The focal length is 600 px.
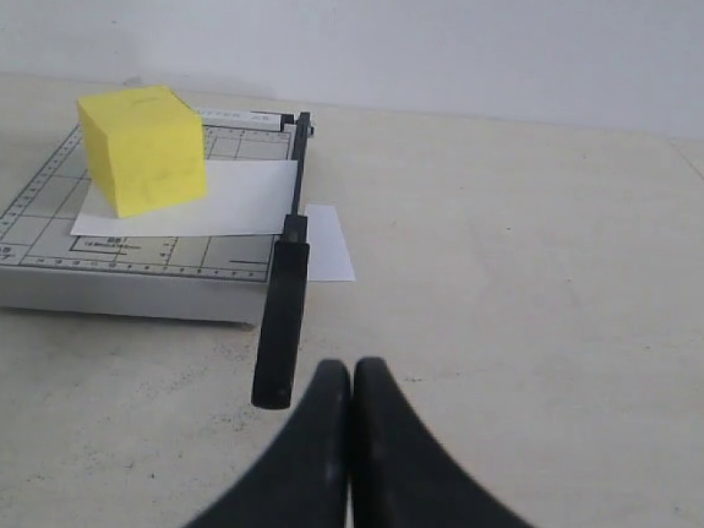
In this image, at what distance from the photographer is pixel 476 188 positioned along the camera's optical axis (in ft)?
1.81

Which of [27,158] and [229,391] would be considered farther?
[27,158]

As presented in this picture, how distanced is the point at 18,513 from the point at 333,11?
51.2 centimetres

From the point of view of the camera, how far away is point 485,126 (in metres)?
0.67

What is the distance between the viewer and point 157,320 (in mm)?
381

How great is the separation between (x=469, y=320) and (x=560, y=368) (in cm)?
6.3

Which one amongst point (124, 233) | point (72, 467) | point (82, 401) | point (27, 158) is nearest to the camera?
point (72, 467)

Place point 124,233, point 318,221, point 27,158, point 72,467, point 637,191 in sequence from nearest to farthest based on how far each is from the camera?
point 72,467, point 124,233, point 318,221, point 27,158, point 637,191

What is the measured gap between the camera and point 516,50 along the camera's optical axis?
62.8cm

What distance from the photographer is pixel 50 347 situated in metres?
0.36

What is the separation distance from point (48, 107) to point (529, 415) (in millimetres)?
539

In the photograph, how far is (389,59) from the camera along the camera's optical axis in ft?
2.10

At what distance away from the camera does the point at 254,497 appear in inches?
2.83

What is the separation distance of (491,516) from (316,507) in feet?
0.06

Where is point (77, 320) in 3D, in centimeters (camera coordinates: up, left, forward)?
(-3.4, 16.8, 37.5)

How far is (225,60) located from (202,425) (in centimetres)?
44.8

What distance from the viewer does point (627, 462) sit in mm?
329

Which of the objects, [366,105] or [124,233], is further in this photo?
[366,105]

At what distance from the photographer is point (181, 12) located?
0.61 metres

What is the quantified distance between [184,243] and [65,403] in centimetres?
11.3

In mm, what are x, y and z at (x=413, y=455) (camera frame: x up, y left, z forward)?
(-26, -8, 83)

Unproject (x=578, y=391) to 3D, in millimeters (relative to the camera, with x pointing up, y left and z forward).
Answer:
(-76, -135, 365)

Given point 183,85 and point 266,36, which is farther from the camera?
point 183,85
